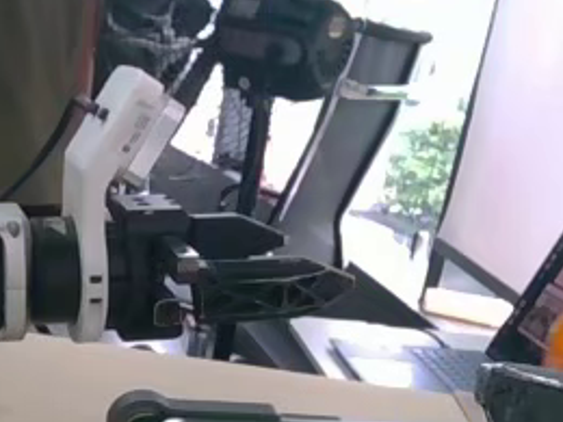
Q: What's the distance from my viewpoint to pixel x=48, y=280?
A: 13.7 inches
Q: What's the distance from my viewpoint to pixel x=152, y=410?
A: 17.6 inches
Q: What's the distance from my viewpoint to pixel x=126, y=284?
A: 14.3 inches
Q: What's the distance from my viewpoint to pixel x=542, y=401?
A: 3.8 inches
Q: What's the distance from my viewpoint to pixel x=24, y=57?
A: 37.0 inches
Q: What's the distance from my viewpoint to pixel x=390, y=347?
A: 47.4 inches
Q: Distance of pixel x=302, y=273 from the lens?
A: 15.0 inches
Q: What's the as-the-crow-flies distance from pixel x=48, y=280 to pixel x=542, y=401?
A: 11.1 inches
